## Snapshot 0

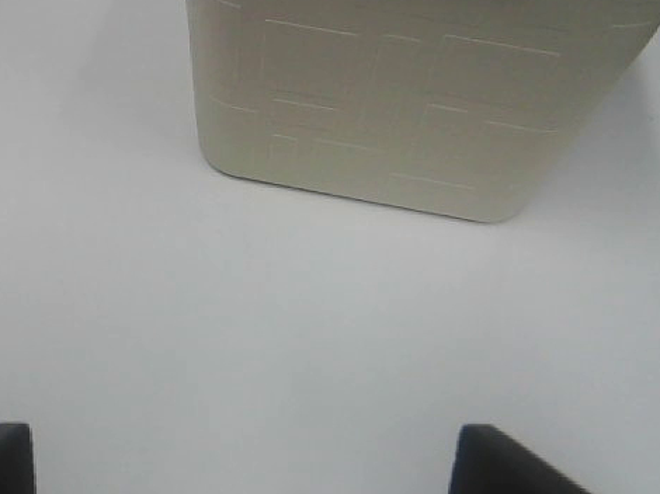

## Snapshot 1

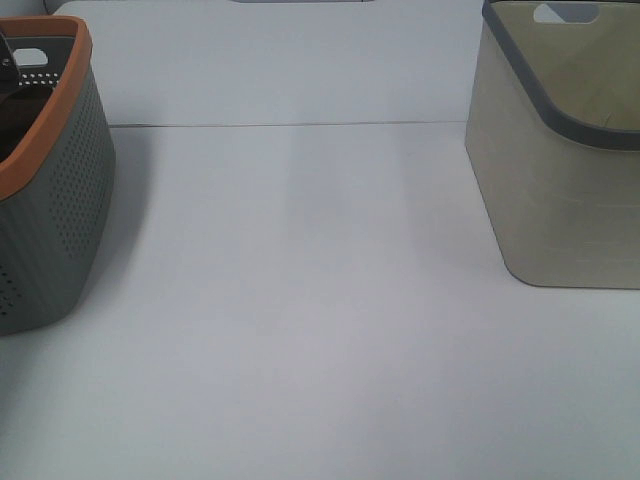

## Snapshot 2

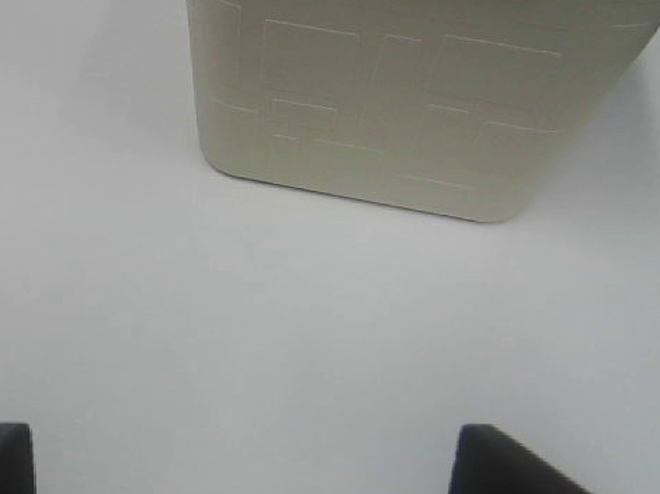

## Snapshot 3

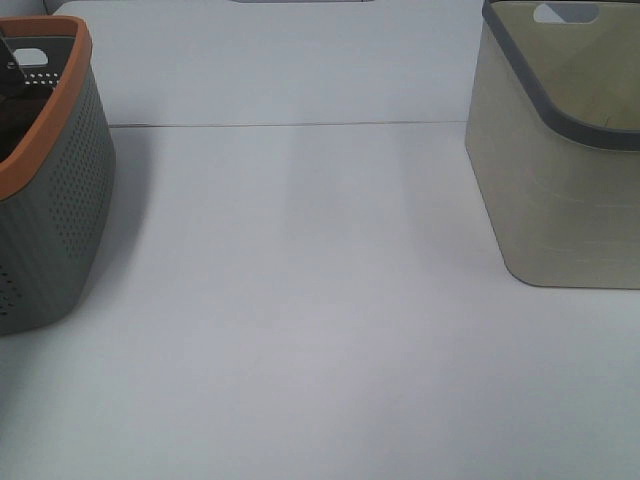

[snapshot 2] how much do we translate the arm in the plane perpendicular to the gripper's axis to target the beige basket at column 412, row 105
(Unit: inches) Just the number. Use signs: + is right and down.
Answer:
+4.0, -1.1
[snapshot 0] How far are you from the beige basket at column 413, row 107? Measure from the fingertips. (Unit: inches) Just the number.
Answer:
12.6
